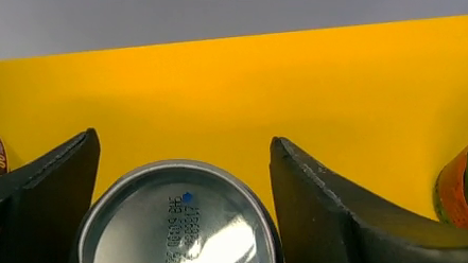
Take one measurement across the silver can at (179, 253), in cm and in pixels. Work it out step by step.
True span ≈ 5.1 cm
Opposite edges: (71, 253), (281, 253)
Span in the image = 281 − 71 = 210 px
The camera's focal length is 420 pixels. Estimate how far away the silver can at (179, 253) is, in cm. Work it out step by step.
Depth = focal length × true span / span in the image = 420 × 5.1 / 210 = 10.2 cm
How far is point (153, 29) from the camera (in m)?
0.497
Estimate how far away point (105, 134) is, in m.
0.252
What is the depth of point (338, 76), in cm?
28.4
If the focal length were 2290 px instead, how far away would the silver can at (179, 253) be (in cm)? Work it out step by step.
Depth = focal length × true span / span in the image = 2290 × 5.1 / 210 = 55.6 cm
